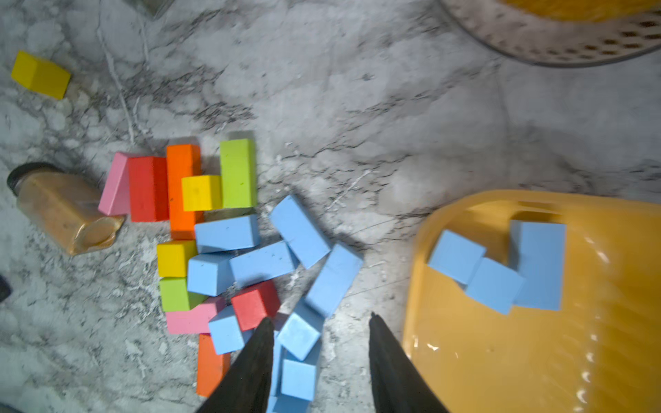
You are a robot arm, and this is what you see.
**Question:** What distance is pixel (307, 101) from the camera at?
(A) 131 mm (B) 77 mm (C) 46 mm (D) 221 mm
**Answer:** D

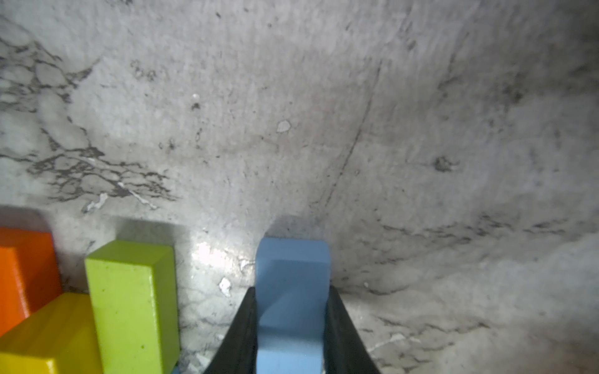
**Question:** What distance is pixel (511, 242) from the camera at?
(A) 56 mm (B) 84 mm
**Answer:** B

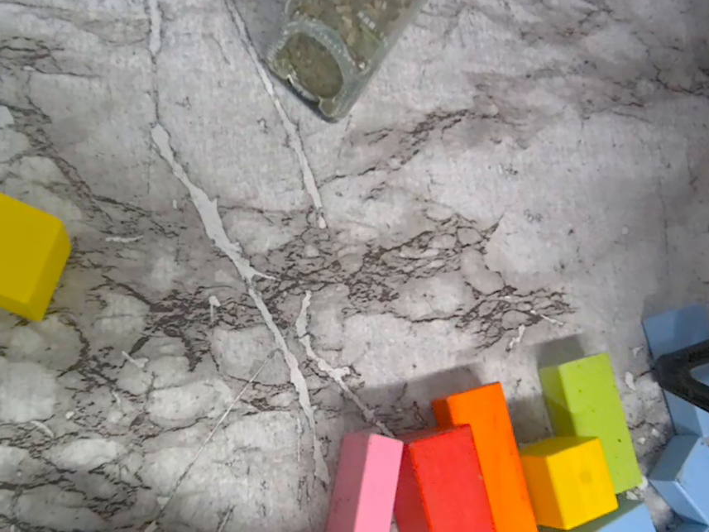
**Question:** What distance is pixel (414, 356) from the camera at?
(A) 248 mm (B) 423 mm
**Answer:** A

